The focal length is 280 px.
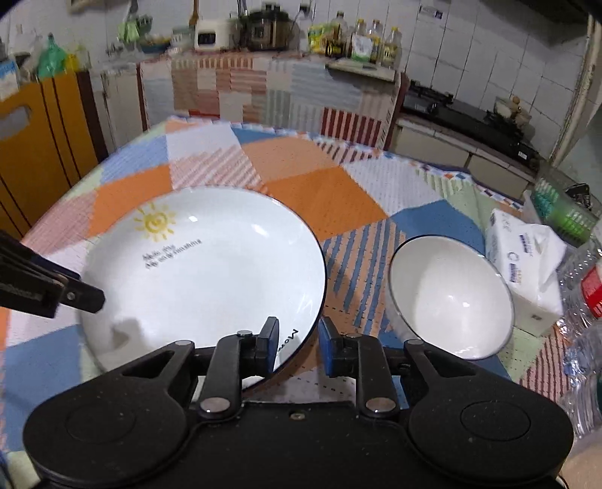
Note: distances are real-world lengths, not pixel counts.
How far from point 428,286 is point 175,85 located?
1.52 meters

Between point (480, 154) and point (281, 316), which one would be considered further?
point (480, 154)

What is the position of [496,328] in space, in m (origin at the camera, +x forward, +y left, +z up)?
(0.186, -0.166, -0.056)

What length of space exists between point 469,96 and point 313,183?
4.647 feet

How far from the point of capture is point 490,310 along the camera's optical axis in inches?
8.00

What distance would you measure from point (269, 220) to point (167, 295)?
0.12 meters

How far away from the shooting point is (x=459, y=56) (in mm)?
978

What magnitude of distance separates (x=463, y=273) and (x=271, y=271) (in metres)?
0.18

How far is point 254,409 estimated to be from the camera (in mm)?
57

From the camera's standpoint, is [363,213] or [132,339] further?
[363,213]

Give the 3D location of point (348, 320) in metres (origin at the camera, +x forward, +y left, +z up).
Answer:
(0.245, -0.047, -0.053)

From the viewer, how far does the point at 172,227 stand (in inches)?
10.22

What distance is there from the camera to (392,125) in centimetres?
103.9

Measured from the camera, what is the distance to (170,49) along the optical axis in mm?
1223

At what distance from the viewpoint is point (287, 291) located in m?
0.22

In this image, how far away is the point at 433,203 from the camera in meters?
0.37

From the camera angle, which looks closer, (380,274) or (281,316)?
(281,316)
